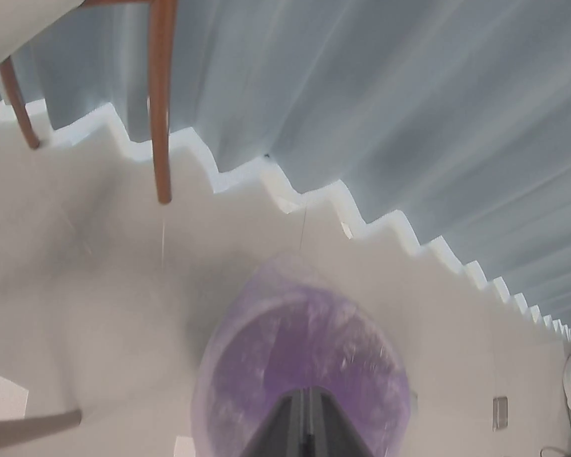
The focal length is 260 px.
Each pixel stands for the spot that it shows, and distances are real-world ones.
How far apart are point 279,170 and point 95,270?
482 millimetres

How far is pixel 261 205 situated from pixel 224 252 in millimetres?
154

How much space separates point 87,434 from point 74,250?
319 millimetres

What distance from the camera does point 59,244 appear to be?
0.395 metres

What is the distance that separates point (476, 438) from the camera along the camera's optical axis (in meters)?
0.500

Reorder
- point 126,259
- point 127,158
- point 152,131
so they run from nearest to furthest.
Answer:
point 152,131
point 126,259
point 127,158

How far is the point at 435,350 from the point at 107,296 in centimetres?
79.0

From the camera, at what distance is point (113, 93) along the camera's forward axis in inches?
19.18

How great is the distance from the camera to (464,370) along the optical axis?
1.989 feet

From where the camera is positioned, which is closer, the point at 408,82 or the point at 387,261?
the point at 408,82

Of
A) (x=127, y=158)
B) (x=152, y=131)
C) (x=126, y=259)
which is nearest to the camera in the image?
(x=152, y=131)

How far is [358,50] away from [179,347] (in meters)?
0.595

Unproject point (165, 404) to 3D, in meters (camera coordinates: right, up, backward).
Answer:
(-0.199, -0.280, -0.343)

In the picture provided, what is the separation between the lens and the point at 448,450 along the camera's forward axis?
18.07 inches

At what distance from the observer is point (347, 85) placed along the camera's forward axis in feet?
1.456

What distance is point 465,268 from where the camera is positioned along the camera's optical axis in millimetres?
831

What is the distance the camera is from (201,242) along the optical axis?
0.503m

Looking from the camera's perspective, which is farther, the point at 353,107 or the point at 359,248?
the point at 359,248

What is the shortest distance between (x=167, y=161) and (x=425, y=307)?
73.3 centimetres

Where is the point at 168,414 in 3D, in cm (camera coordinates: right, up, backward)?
(-19.5, -29.6, -33.7)

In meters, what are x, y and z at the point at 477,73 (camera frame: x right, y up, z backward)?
(0.343, 0.295, -0.368)

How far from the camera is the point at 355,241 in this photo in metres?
0.682
